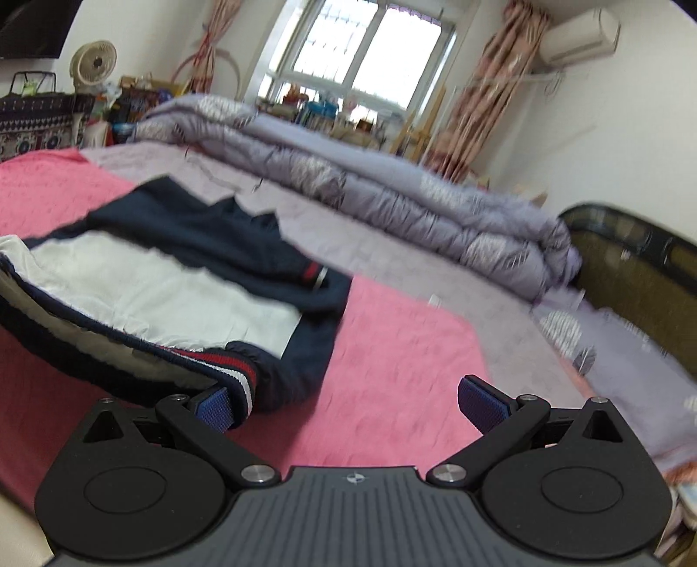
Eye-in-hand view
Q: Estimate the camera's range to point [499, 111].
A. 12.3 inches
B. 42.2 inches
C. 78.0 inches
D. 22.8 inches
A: C.
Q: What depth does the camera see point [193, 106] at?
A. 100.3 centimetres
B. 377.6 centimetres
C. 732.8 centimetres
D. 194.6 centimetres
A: A.
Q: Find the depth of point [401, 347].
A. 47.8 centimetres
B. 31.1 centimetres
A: A.
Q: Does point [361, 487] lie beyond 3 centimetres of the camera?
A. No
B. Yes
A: B.
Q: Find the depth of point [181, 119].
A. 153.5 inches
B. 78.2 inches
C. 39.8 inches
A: C.
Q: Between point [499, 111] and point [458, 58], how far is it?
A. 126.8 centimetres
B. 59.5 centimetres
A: B.
